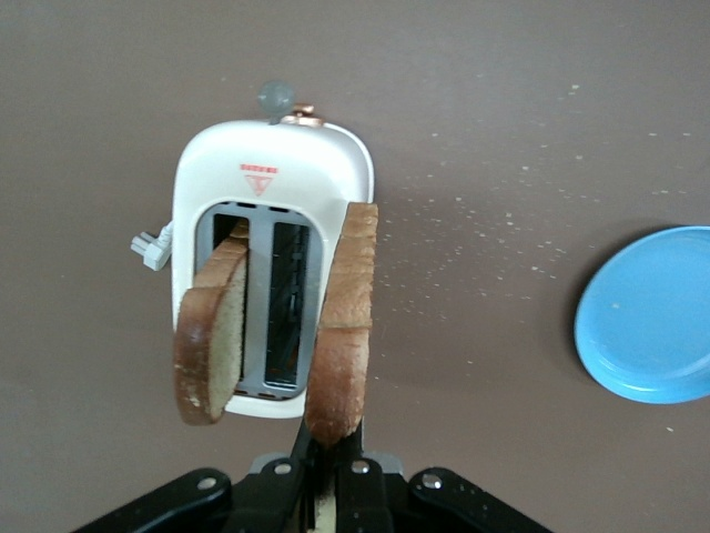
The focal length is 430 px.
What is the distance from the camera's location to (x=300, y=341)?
318 millimetres

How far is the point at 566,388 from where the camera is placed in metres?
0.49

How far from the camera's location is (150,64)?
406 mm

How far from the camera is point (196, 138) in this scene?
0.28 m

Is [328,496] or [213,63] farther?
[213,63]

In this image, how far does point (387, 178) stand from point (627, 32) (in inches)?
9.63

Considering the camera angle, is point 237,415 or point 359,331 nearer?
point 359,331

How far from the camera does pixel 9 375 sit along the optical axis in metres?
0.53

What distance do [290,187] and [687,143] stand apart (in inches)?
15.02

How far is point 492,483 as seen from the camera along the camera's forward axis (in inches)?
21.37

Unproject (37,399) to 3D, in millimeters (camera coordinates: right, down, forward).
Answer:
(-410, 163, 543)

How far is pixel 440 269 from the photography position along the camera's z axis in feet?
1.50

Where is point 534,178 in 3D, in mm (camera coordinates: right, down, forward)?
(172, -91, 420)

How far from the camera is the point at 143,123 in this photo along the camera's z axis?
42.5 cm

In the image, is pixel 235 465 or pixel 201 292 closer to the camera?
pixel 201 292

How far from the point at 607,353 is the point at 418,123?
32.1cm

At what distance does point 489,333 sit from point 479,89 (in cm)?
25.3

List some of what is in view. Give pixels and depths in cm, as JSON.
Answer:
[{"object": "toaster", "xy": [271, 188], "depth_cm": 27.5}]
